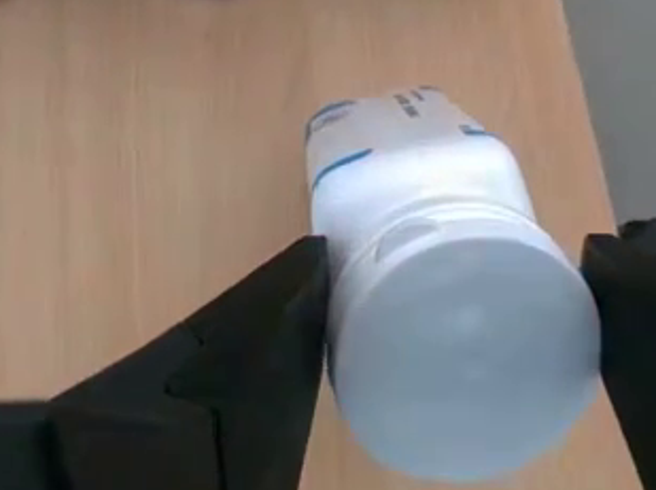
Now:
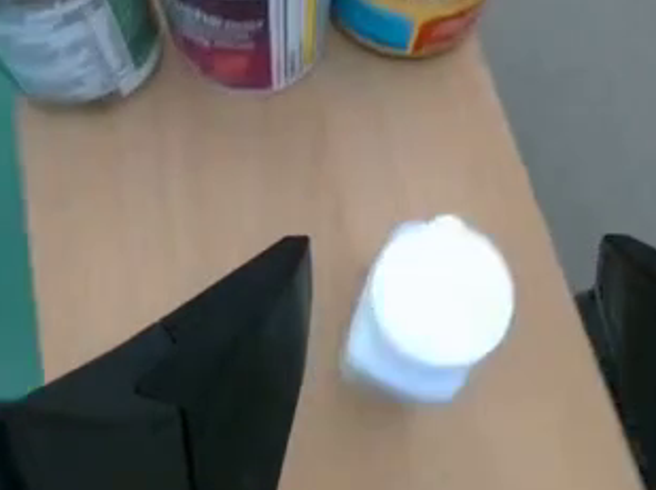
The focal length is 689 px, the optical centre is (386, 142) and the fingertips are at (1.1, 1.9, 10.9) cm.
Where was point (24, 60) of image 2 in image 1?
out of view
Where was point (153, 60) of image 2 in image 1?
out of view
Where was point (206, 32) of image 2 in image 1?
out of view
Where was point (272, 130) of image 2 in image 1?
[230, 49]
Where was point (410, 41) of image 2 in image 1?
out of view
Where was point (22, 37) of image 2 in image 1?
out of view
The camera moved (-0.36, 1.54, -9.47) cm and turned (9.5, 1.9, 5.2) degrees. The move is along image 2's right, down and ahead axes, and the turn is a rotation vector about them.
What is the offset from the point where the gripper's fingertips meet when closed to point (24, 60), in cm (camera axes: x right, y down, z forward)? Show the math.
In image 1: out of view, so can't triangulate
Estimated depth ≈ 23.3 cm
Right of the camera ≈ -12.4 cm
Down from the camera ≈ -2.8 cm
From the fingertips = (right, down, depth) − fingertips = (-12.4, -2.8, 23.3) − (1.1, 1.9, 10.9) = (-13.5, -4.7, 12.4) cm
Would the fingertips close on that exact spot? no
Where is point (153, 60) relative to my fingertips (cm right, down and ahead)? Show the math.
In image 1: out of view, so can't triangulate
Estimated depth ≈ 27.9 cm
Right of the camera = (x − centre x) × depth / focal length = (153 − 386) × 27.9 / 689 = -9.4 cm
Down from the camera = (y − centre y) × depth / focal length = (60 − 142) × 27.9 / 689 = -3.3 cm
From the fingertips = (right, down, depth) − fingertips = (-9.4, -3.3, 27.9) − (1.1, 1.9, 10.9) = (-10.5, -5.2, 17.0) cm
Would the fingertips close on that exact spot? no
